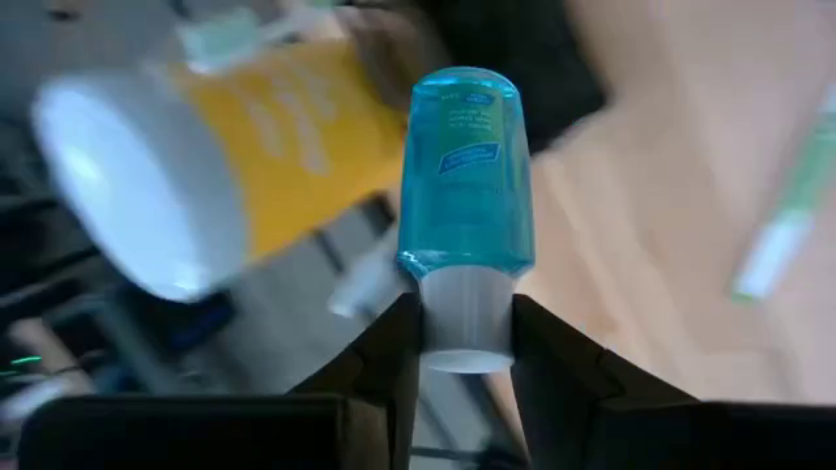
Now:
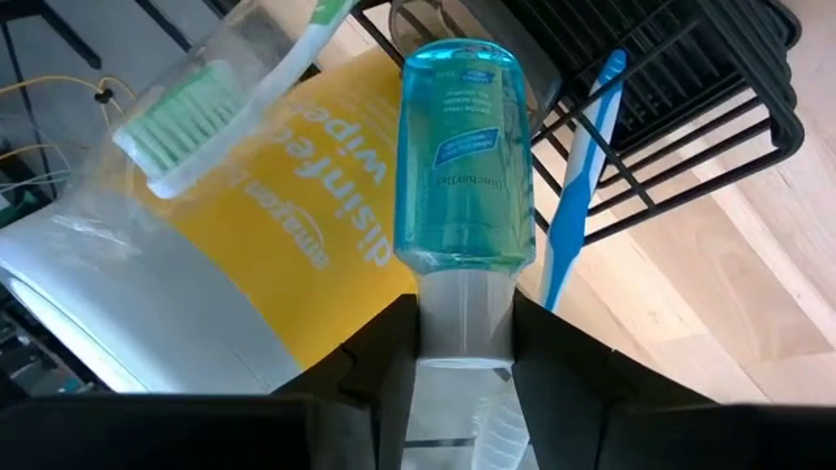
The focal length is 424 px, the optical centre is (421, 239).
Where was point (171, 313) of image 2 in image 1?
[183, 149]
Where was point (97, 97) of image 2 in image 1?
[58, 17]
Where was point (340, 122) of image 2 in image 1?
[312, 77]
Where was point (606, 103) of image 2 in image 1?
hidden
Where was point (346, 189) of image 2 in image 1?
[306, 119]
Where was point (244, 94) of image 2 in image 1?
[262, 35]
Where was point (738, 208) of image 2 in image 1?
[576, 217]
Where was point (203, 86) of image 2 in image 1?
[240, 23]
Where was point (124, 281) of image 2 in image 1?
[159, 122]
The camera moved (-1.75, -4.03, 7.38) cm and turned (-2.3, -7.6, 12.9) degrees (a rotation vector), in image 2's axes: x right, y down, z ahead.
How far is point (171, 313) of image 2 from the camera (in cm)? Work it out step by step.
In image 1: (183, 149)
Lens distortion: small
With the camera's turn undone = (183, 149) rotated by (2.3, 7.6, -12.9) degrees = (236, 184)
Shift in y = 184 − 313 = -129 px
Pixels from centre = 184 − 239 = -55 px
Depth = (focal length × move down − pixels from centre × move ahead) ÷ shift = (424 × (-4.03) − (-55) × 7.38) ÷ (-129) = (-1708.72 − (-405.9)) ÷ (-129) = -1302.82 ÷ (-129) = 10.1 cm
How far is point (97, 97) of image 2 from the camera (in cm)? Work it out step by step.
In image 1: (58, 17)
Lens distortion: small
With the camera's turn undone = (58, 17) rotated by (2.3, 7.6, -12.9) degrees = (104, 93)
Shift in x = 104 − 97 = 7 px, too small to triangulate
Estimated depth ≈ 238.3 cm
